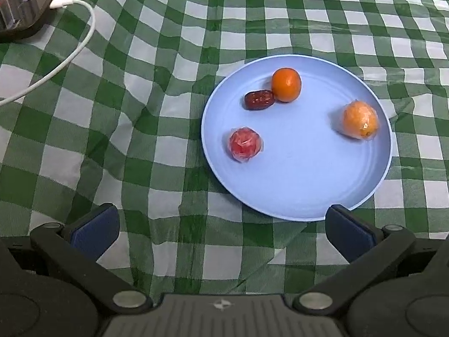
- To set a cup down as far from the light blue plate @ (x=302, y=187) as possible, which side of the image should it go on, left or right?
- left
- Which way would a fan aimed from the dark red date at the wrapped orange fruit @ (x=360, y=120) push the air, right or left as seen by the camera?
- right
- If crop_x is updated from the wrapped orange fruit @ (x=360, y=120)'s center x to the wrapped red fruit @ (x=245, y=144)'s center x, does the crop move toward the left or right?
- left
